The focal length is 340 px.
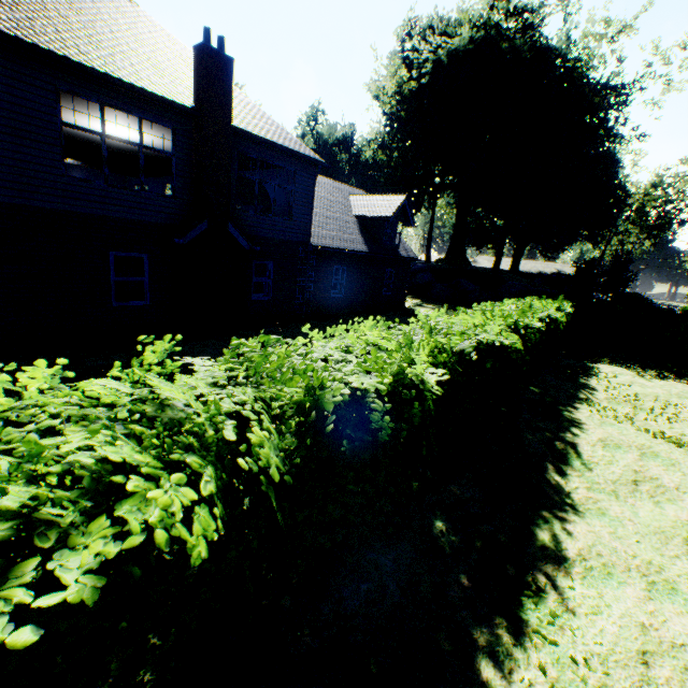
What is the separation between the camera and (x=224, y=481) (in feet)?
7.87

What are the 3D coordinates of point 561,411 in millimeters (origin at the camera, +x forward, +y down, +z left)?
(9227, 1802, -5839)

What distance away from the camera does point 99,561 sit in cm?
160

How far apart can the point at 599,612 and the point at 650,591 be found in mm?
925

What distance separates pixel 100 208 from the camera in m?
9.49

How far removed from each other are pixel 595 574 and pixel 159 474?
5593mm

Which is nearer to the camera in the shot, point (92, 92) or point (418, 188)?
point (92, 92)

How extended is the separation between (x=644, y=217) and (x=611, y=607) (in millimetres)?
77283

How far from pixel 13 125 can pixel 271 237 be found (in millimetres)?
7801

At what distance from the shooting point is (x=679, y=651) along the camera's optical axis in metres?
3.62

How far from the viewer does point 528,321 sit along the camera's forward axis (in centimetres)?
908

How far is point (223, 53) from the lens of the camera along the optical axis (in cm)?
1036

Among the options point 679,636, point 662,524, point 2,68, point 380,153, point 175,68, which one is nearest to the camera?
point 679,636

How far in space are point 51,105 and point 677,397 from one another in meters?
20.2

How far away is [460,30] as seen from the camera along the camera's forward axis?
1355 inches

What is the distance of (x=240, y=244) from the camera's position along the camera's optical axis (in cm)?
1245

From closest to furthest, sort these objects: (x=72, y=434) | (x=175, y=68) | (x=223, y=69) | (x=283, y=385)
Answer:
(x=72, y=434), (x=283, y=385), (x=223, y=69), (x=175, y=68)

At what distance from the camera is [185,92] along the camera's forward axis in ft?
35.3

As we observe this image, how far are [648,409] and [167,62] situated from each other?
1896cm

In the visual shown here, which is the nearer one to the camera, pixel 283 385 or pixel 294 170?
pixel 283 385

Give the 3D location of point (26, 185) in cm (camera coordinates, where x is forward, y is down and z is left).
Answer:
(827, -381, 763)

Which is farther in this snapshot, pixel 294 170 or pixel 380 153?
pixel 380 153

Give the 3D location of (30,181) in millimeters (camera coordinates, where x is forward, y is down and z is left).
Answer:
(8305, -3932, 7565)
